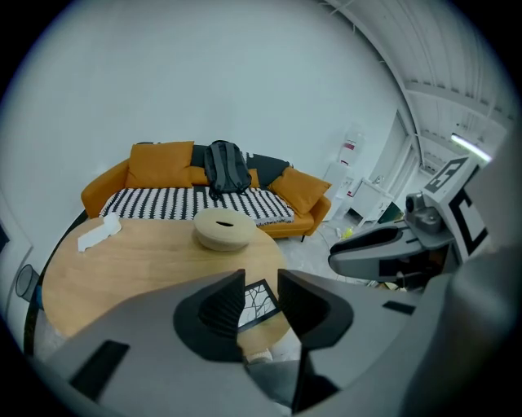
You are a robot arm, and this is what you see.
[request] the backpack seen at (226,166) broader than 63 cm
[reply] Nope.
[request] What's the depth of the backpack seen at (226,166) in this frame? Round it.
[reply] About 91 cm.
